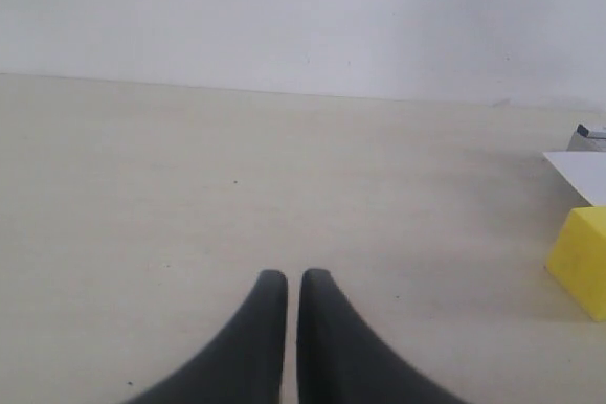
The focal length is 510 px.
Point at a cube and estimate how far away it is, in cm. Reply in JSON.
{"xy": [591, 261], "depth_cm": 38.3}
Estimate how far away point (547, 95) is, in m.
0.723
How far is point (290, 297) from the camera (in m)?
0.101
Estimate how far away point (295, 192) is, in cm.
49.2
